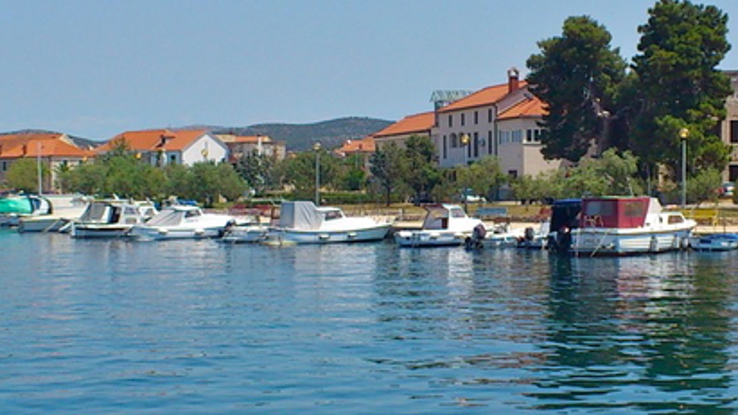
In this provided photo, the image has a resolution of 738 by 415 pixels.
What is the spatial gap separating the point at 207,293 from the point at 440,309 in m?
9.28

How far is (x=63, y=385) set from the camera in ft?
69.3

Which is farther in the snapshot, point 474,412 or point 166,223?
point 166,223

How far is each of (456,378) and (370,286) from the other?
2040cm

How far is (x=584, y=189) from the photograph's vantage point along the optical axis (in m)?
75.4

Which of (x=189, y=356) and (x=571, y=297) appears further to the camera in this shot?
(x=571, y=297)

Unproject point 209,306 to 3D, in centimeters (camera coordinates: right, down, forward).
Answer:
(-414, 257, 3531)

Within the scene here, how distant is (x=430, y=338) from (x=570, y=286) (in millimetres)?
13953

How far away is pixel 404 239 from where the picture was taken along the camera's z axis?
207ft

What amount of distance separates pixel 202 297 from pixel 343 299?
430cm

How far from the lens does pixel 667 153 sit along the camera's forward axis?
7805 cm

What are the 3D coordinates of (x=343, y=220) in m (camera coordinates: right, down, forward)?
(-1.27, 0.65, 69.33)

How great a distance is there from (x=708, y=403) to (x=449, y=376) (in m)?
4.60

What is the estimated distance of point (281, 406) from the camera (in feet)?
60.6

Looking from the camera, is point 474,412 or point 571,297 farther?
point 571,297

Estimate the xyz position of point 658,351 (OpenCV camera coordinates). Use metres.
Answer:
(5.21, 2.59, 23.86)

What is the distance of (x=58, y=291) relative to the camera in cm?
4141

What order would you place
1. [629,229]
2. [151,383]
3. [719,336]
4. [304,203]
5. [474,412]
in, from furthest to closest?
[304,203], [629,229], [719,336], [151,383], [474,412]

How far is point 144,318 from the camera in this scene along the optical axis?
106 ft

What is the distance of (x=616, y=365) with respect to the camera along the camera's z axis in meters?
22.1

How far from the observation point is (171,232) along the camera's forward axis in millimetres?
77248

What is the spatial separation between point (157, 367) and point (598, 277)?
23075mm

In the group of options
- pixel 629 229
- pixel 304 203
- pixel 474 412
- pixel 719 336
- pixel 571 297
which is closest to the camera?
pixel 474 412
